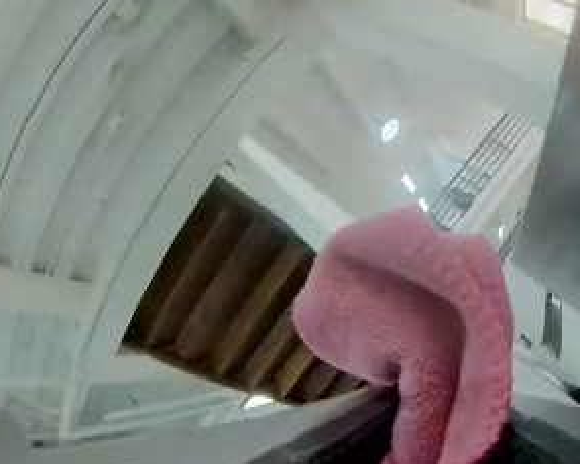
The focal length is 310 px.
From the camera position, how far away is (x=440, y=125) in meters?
6.509

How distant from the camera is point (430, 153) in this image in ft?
21.595

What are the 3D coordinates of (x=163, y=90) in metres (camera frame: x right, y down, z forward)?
(-0.669, -0.685, 1.578)

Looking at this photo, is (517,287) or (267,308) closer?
(517,287)

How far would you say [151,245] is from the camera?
1.759 m

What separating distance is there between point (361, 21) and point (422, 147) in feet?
20.376

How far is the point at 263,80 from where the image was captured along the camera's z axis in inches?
60.80

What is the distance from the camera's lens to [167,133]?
1.663 meters

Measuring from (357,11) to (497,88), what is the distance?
71.7 centimetres

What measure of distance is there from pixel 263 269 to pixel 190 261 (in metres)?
0.485

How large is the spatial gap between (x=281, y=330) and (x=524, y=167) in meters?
6.202

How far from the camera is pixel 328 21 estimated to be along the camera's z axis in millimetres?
1464

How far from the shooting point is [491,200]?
560.6 centimetres

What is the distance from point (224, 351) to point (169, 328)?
41.9 cm

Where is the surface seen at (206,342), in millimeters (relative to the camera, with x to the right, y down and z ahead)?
(-629, 777, 2306)

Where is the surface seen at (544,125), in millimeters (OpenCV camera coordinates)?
(849, -403, 791)

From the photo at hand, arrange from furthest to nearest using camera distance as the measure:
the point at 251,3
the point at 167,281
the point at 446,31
the point at 167,281, the point at 251,3, the point at 446,31

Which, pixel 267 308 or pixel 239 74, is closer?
pixel 239 74

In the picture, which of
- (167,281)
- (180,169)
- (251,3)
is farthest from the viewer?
(167,281)

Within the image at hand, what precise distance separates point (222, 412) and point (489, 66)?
3.564 meters

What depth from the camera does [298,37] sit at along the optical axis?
147.4cm

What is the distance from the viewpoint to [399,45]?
3.778 feet

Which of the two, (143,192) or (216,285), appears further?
(216,285)
